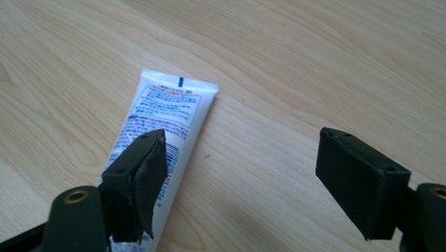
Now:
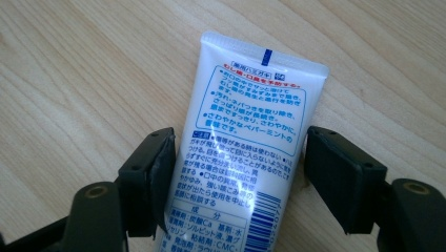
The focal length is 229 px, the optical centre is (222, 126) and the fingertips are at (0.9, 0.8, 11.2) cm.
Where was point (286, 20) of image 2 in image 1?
[196, 64]
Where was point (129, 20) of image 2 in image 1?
[98, 67]
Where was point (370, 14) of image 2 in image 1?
[247, 59]
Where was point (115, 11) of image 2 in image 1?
[88, 62]
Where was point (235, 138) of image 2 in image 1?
[152, 117]
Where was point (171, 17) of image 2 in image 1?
[125, 64]
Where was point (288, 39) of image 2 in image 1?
[197, 73]
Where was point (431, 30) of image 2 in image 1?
[282, 67]
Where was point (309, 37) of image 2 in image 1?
[210, 72]
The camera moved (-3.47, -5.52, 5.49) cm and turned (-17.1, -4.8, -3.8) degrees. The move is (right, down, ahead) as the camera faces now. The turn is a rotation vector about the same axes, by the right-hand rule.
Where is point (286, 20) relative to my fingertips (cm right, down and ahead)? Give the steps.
In image 1: (196, 64)
Lens distortion: small
Corrected for the turn = (196, 64) rotated by (17.1, 4.8, 3.8) degrees = (220, -19)
Disparity in x = 220 - 286 = -66 px
Pixels from centre = 220 - 222 = -2 px
Depth = (focal length * move right - pixels from centre * move ahead) / disparity = (229 * (-3.47) - (-2) * 5.49) / (-66) = (-794.63 - (-10.98)) / (-66) = -783.65 / (-66) = 11.9 cm
Right of the camera = (x - centre x) * depth / focal length = (286 - 222) * 11.9 / 229 = 3.3 cm
Down from the camera = (y - centre y) * depth / focal length = (20 - 126) * 11.9 / 229 = -5.5 cm
From the fingertips = (right, down, depth) - fingertips = (3.3, -5.5, 11.9) - (0.9, 0.8, 11.2) = (2.4, -6.3, 0.7) cm
Between the fingers? no
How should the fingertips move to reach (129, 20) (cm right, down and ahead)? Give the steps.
In image 1: (98, 67)
Lens distortion: small
Corrected for the turn = (98, 67) rotated by (17.1, 4.8, 3.8) degrees = (114, -19)
Disparity in y = -19 - 20 = -39 px
Pixels from centre = -19 - 126 = -145 px
Depth = (focal length * move down - pixels from centre * move ahead) / disparity = (229 * (-5.52) - (-145) * 5.49) / (-39) = (-1264.08 - (-796.05)) / (-39) = -468.03 / (-39) = 12.0 cm
Right of the camera = (x - centre x) * depth / focal length = (129 - 222) * 12.0 / 229 = -4.9 cm
Down from the camera = (y - centre y) * depth / focal length = (20 - 126) * 12.0 / 229 = -5.6 cm
From the fingertips = (right, down, depth) - fingertips = (-4.9, -5.6, 12.0) - (0.9, 0.8, 11.2) = (-5.8, -6.4, 0.8) cm
Between the fingers? no
